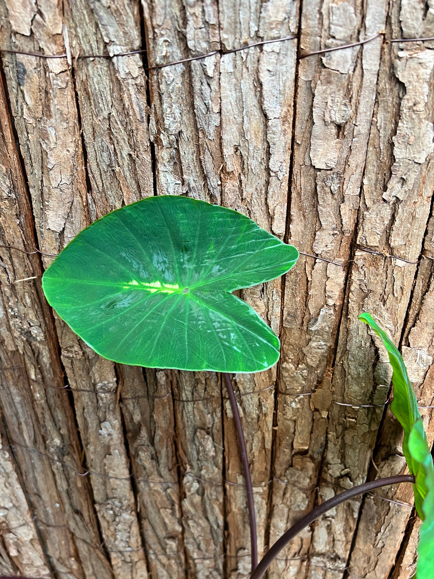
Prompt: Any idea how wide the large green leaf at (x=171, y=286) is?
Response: 15.3 centimeters wide.

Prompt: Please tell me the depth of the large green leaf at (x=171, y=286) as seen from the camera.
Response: Its depth is about 47.3 centimeters.

